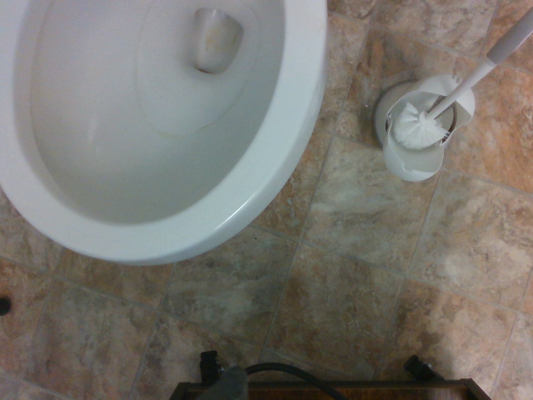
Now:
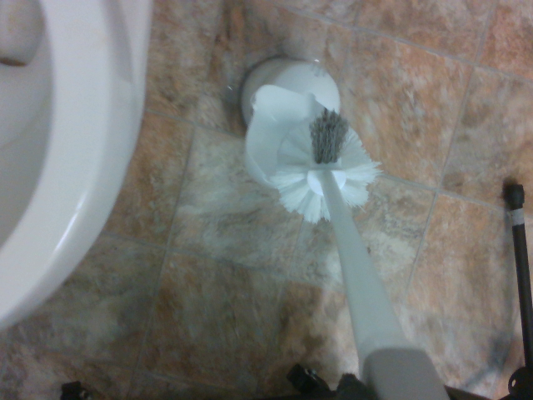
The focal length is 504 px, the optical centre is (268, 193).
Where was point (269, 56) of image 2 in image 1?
[401, 78]
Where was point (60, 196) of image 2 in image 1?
[273, 143]
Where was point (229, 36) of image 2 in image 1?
[369, 63]
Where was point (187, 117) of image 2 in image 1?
[326, 127]
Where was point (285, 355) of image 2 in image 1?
[400, 351]
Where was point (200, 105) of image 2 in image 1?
[339, 119]
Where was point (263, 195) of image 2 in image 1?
[388, 199]
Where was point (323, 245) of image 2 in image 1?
[441, 249]
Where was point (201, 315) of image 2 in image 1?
[325, 304]
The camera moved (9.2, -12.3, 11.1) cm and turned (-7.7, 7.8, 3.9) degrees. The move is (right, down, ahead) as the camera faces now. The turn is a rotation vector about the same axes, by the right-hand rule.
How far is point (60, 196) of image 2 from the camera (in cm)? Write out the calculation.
Same point in image 1: (273, 143)
Lens distortion: small
Corrected for the turn = (273, 143) rotated by (7.7, -7.8, -3.9) degrees = (197, 75)
Parallax in x = 197 - 60 = 137 px
Pixels from centre = 197 - 268 = -71 px
Depth = (focal length * move right - pixels from centre * move ahead) / parallax = (504 * 9.2 - (-71) * 11.1) / 137 = (4636.8 - (-788.1)) / 137 = 5424.9 / 137 = 39.6 cm
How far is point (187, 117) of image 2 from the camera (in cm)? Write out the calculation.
Same point in image 1: (326, 127)
Lens distortion: small
Corrected for the turn = (326, 127) rotated by (7.7, -7.8, -3.9) degrees = (251, 55)
Parallax in x = 251 - 187 = 64 px
Pixels from centre = 251 - 268 = -17 px
Depth = (focal length * move right - pixels from centre * move ahead) / parallax = (504 * 9.2 - (-17) * 11.1) / 64 = (4636.8 - (-188.7)) / 64 = 4825.5 / 64 = 75.4 cm
